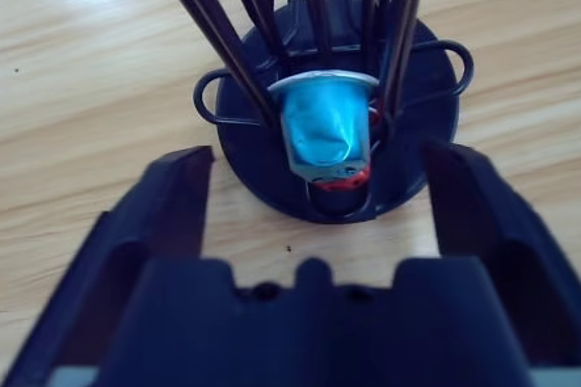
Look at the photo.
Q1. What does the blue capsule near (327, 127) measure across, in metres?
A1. 0.026

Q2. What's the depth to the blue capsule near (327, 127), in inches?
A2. 4.2

